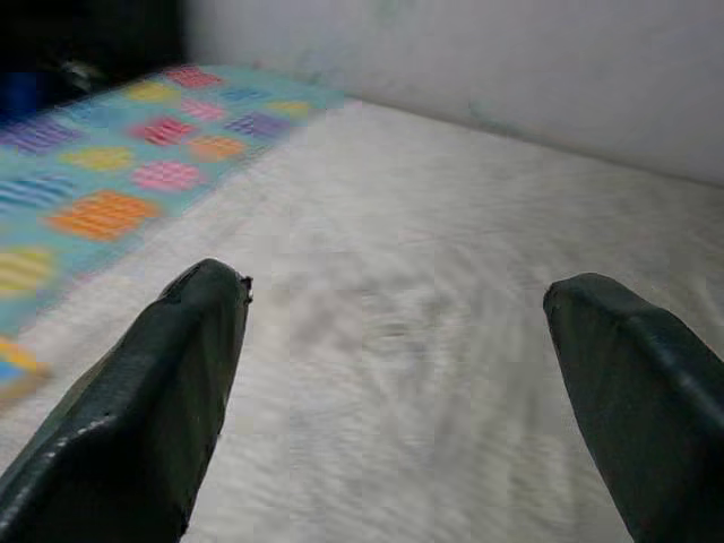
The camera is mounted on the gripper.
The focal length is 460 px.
How far away does pixel (x=445, y=493) sit from the point where this was shot?
a. 248 mm b. 465 mm
b
Verify: pixel (x=405, y=509) has smaller depth from the camera than pixel (x=224, y=363).
a. Yes b. No
b
How far back from the lens is pixel (x=413, y=509)?
a. 129 mm b. 69 mm c. 241 mm d. 449 mm
d
Which of pixel (x=68, y=351) and pixel (x=225, y=308) is at the greater distance from the camera?
a. pixel (x=68, y=351) b. pixel (x=225, y=308)
a
